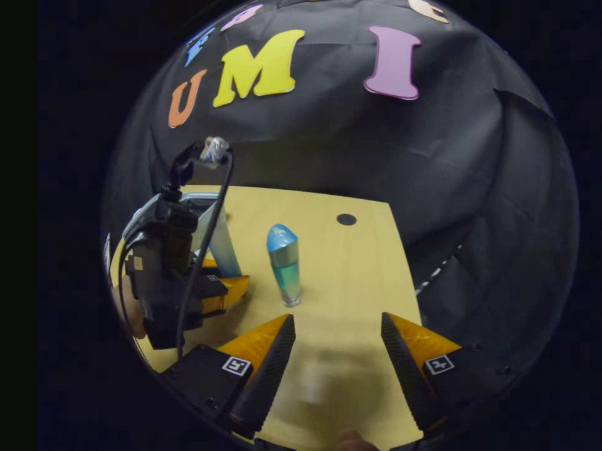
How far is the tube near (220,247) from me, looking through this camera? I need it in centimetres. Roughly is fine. 24 cm.
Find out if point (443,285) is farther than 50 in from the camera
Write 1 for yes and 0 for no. 0
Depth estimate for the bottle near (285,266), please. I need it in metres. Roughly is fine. 0.23 m.
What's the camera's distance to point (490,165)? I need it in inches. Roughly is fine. 16 in.
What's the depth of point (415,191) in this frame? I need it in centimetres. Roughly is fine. 56 cm.
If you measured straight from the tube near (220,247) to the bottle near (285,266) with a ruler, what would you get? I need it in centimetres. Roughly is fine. 9 cm.
